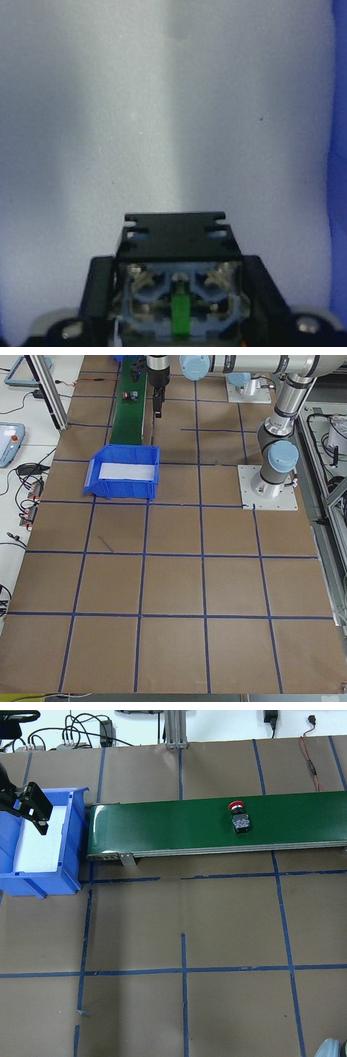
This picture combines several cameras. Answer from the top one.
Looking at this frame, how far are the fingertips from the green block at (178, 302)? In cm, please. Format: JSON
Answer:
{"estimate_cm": 2.5}
